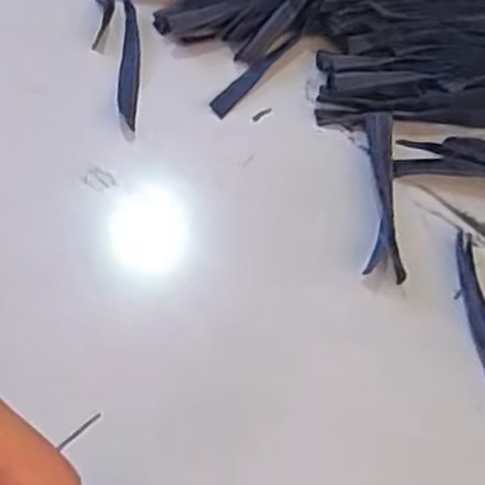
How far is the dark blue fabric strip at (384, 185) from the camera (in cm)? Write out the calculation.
Edge pixels: (378, 112), (378, 264)
Physical size ≈ 7.1 cm
Size in the image = 264 - 112 = 152 px
Focal length ≈ 800 px
Depth = focal length · physical size / size in the image = 800 · 7.1 / 152 = 37.4 cm
